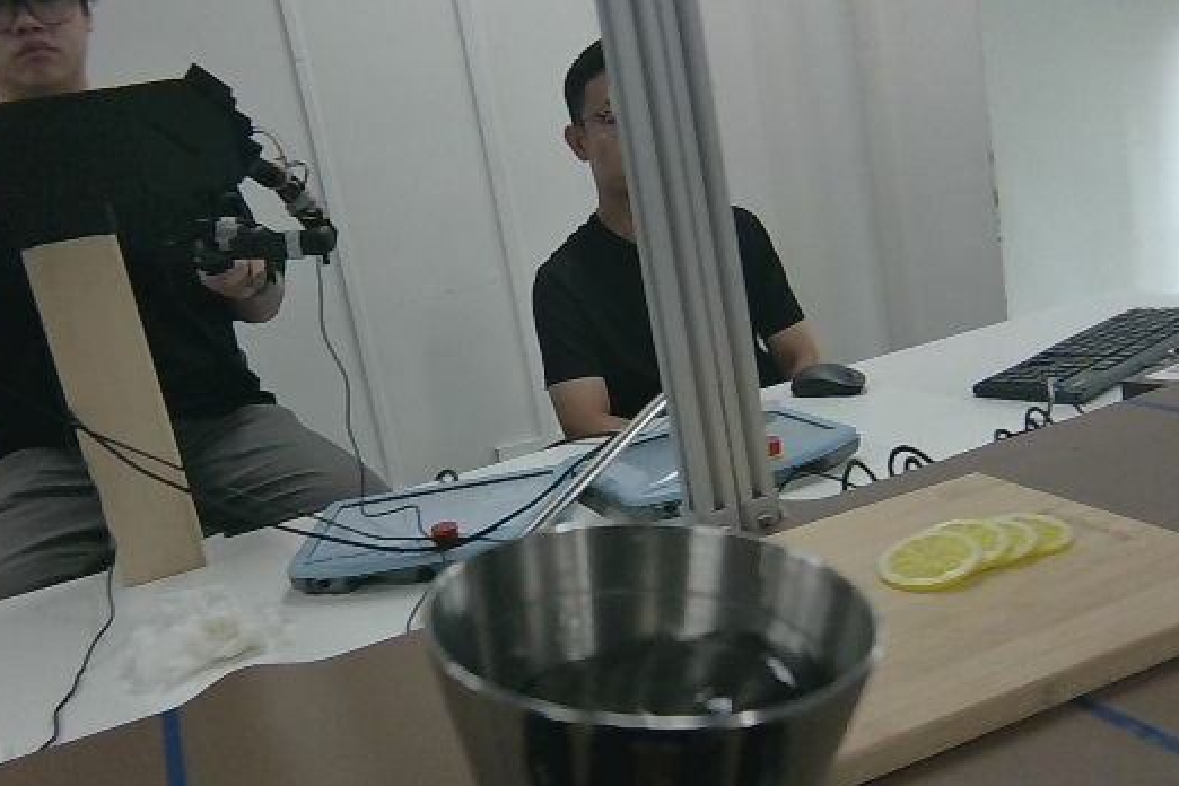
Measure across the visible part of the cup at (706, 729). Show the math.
Actual span ≈ 4.4 cm
Opposite edges: (457, 729), (845, 729)
Span in the image = 845 - 457 = 388 px
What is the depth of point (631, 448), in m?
1.28
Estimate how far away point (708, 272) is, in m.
0.70
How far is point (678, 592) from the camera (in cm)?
15.1
